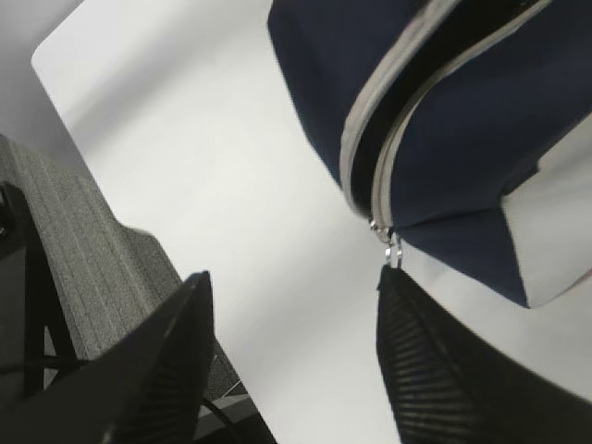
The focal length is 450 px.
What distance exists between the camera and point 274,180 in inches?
15.39

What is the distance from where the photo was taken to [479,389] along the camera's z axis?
0.07 m

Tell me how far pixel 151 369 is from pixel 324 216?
0.28 m

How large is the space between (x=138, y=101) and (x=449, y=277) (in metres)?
0.40

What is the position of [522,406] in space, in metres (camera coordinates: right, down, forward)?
(0.031, 0.028, 0.063)

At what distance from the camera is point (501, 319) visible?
0.893 ft

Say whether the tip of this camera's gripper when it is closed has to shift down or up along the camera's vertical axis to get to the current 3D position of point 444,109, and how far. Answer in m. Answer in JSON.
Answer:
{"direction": "up", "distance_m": 0.059}

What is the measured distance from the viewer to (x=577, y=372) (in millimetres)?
245

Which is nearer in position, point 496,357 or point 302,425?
point 496,357

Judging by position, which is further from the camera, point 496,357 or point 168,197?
point 168,197

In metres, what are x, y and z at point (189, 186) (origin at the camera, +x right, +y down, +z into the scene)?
(-0.103, -0.018, 0.430)

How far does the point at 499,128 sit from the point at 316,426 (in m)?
0.22

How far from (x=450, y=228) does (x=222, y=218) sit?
0.22 m

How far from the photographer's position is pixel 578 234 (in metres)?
0.28

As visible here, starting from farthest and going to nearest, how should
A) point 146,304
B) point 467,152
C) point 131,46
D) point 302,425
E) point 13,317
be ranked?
point 146,304 > point 131,46 > point 13,317 > point 302,425 > point 467,152

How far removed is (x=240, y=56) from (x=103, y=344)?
113.9 cm

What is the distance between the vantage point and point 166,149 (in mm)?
467

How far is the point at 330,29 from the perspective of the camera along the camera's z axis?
0.16 m

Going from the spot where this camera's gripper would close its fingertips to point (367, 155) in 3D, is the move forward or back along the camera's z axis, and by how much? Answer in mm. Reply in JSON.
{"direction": "forward", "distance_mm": 54}

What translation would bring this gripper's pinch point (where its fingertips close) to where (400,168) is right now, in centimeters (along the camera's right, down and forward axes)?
(4.2, -4.0, 5.9)

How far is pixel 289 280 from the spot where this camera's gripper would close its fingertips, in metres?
0.22

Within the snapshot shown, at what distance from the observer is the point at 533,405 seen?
0.06 metres

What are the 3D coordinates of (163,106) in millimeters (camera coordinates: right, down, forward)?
(-148, -108, 501)

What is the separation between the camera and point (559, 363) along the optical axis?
25.1cm

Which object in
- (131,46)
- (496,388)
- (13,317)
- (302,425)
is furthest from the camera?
(131,46)

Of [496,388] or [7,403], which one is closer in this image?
[496,388]

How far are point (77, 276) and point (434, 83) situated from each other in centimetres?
158.1
